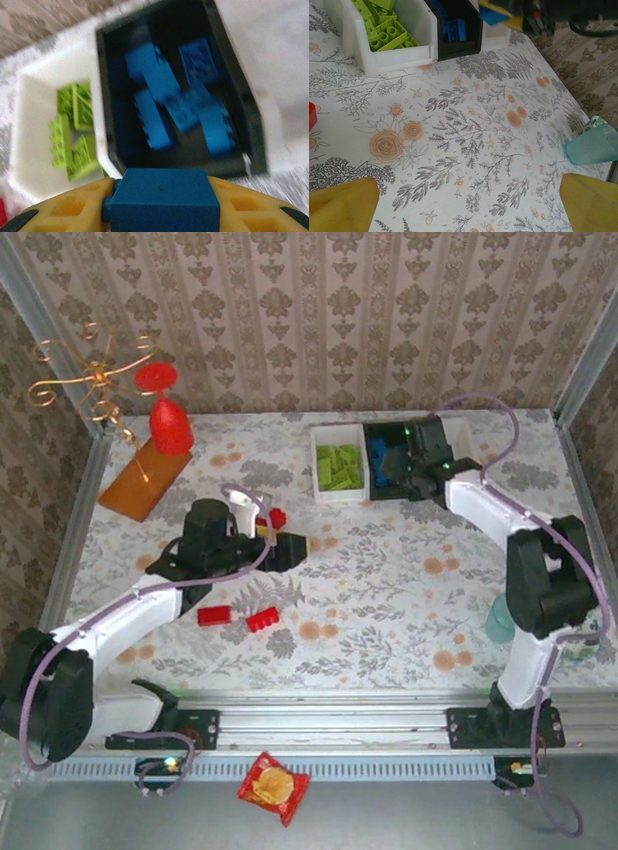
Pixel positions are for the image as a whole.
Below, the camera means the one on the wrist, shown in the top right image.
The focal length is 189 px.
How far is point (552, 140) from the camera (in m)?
0.44
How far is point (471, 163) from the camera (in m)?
0.29
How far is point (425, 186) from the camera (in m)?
0.24
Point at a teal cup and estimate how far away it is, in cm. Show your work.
Location: (591, 144)
Opposite edges: (589, 129), (594, 163)
Size in the image = √((594 − 589)² + (163 − 129)²) = 34 px
True size ≈ 7.3 cm
Distance = focal length × true size / size in the image = 189 × 7.3 / 34 = 40.6 cm
